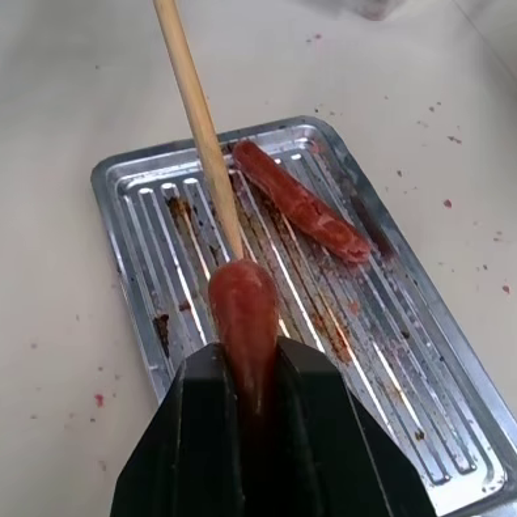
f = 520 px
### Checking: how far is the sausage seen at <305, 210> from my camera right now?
Along the camera's viewing axis, the sausage seen at <305, 210> is 24.7 centimetres out.

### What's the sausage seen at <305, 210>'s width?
The width across the sausage seen at <305, 210> works out to 1.6 centimetres.

